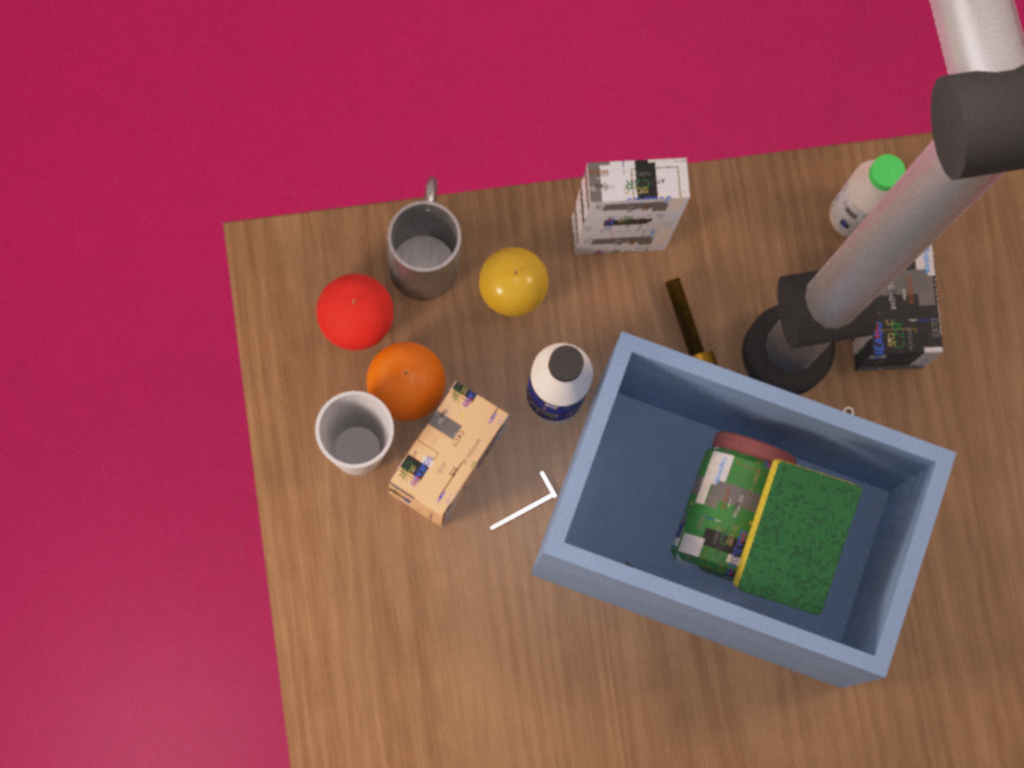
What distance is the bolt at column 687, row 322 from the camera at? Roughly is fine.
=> 184 cm.
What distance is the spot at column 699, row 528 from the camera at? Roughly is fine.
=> 169 cm.
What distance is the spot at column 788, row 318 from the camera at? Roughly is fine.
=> 167 cm.
